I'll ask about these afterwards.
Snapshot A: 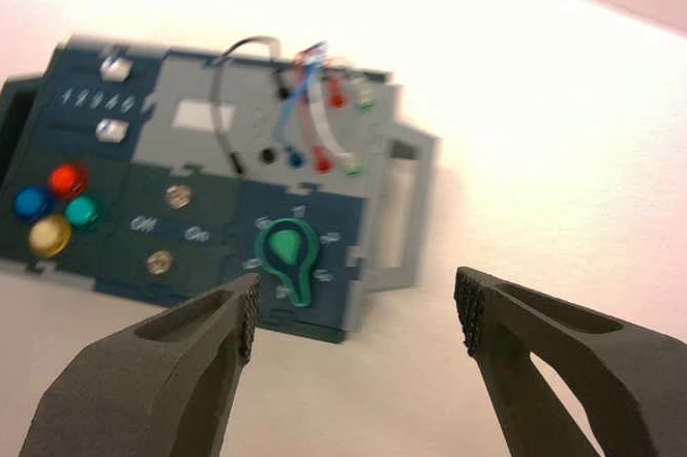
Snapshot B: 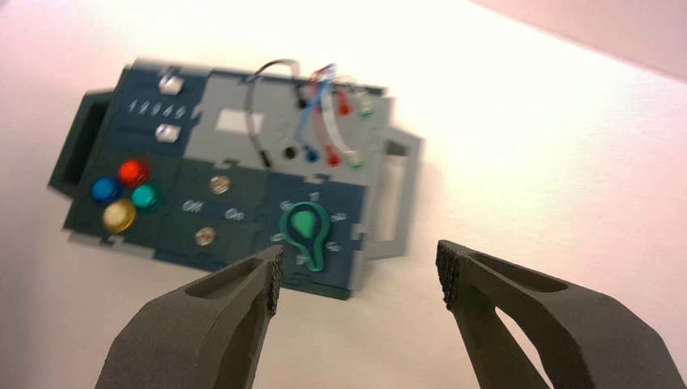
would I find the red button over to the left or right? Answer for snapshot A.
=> Left.
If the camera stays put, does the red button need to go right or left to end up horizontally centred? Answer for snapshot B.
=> Right.
